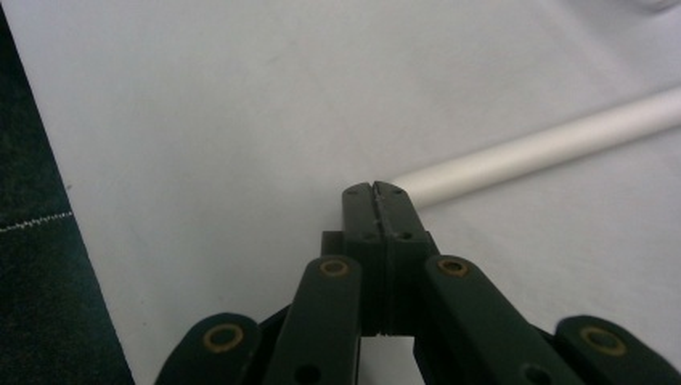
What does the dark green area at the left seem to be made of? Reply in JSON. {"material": "fabric"}
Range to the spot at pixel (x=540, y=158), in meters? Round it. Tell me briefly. Somewhere near 0.13 m.
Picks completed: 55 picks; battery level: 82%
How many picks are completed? 55 picks
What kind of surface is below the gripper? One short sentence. It is a plain, pale, flat surface with a dark green area beside it.
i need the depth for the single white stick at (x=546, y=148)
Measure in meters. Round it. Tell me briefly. Looks like 0.13 m.
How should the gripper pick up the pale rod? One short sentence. Open the jaws, line them up across the rod, and close them gently around it.
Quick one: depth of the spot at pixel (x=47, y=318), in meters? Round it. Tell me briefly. Around 0.13 m.
